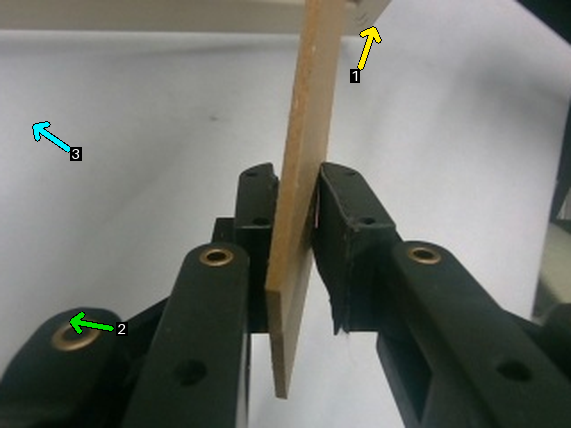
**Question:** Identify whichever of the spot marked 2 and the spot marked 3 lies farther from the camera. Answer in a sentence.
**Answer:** Comparing the spot marked 3 and the spot marked 2, the more distant object is the spot marked 3.

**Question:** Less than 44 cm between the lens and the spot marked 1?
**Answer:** yes

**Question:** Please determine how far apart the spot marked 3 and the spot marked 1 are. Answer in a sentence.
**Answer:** A straight line from the spot marked 3 to the spot marked 1 would be 24.9 cm long.

